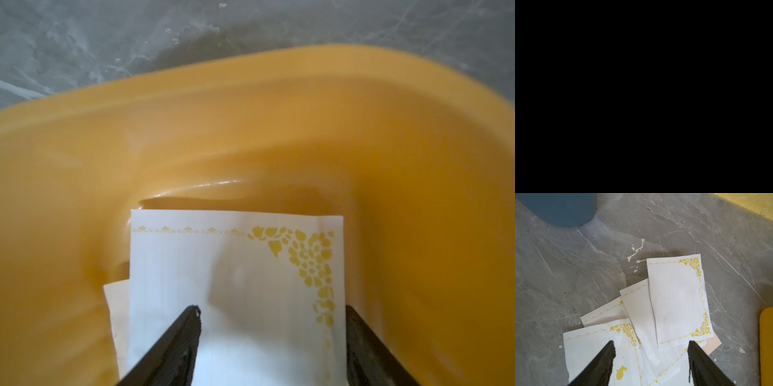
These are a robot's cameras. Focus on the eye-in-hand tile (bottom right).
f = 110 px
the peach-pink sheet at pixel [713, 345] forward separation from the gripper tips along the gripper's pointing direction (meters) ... 0.07
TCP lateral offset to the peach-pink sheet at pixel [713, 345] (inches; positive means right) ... 5
